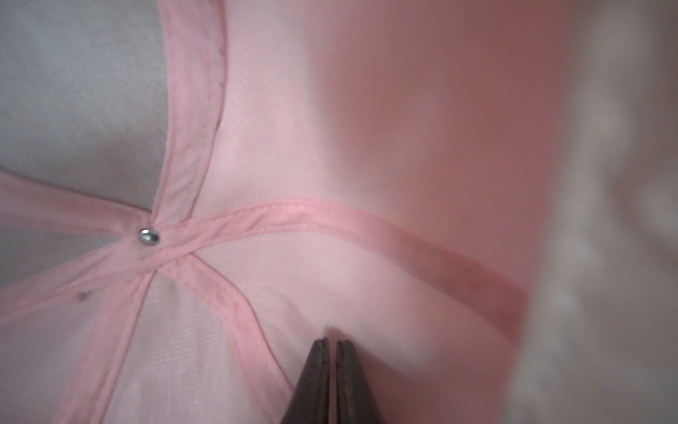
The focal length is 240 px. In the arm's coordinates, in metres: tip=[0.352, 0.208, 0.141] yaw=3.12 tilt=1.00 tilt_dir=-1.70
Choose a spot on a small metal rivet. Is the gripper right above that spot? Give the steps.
Small metal rivet: at (147, 236)
Going straight down, the gripper lands at: (332, 349)
Offset right in the picture ≈ -0.080 m
Offset up in the picture ≈ 0.037 m
Picture right, in the arm's axes = (cos(yaw), sin(yaw)) = (cos(3.12), sin(3.12)) = (-1.000, 0.022)
Picture up, in the arm's axes = (-sin(yaw), cos(yaw)) = (-0.022, -1.000)
Move = offset right * picture right + offset up * picture up = -0.080 * (-1.000, 0.022) + 0.037 * (-0.022, -1.000) = (0.079, -0.039) m
New position = tip + move = (0.352, 0.208) + (0.079, -0.039) = (0.431, 0.169) m
Length of the move = sqrt(0.079^2 + (-0.039)^2) = 0.088 m
Lined up (within 0.02 m)? 0.088 >= 0.02, so no
